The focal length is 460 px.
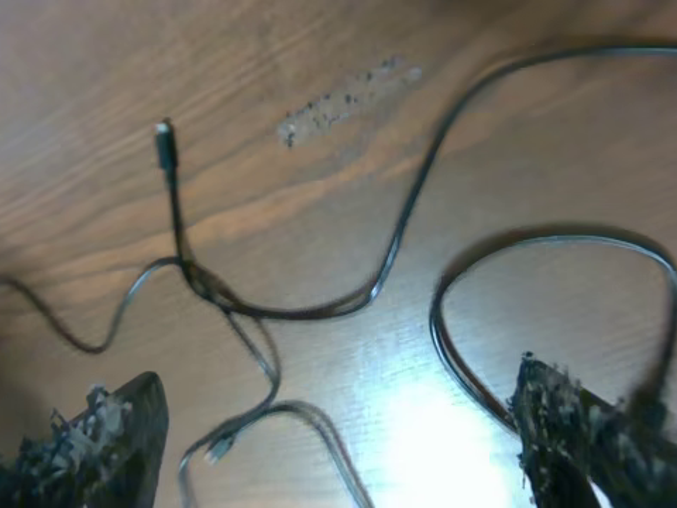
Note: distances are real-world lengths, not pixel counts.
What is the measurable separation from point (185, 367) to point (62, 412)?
0.412 ft

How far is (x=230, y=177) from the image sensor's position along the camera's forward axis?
264mm

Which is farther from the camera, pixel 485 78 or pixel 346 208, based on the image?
pixel 346 208

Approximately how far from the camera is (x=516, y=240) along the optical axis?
8.80 inches

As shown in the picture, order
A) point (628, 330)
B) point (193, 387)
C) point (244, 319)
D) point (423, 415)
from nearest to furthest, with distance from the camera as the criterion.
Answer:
point (628, 330), point (423, 415), point (244, 319), point (193, 387)

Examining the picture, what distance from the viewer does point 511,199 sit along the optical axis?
8.72 inches

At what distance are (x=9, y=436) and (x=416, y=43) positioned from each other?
421 mm

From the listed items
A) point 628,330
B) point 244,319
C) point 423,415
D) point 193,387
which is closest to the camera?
point 628,330

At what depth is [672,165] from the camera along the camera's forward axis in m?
0.200

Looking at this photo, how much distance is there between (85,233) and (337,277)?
0.179m

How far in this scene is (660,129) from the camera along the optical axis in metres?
0.199

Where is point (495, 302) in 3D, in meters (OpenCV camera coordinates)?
(0.079, 0.024, 0.231)

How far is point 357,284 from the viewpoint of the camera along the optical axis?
25.2 cm

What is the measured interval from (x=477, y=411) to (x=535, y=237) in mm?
96

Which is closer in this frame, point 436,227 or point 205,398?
point 436,227

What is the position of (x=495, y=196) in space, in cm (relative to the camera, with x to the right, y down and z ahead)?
(7.6, -2.8, 22.3)

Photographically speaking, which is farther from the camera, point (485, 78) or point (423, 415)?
point (423, 415)

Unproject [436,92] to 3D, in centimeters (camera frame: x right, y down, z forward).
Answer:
(4.8, -7.9, 22.4)

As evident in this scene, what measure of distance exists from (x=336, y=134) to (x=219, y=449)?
0.708 feet

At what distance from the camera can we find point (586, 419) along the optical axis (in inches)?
2.85

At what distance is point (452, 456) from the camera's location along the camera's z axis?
252mm

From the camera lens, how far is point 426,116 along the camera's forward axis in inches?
8.94
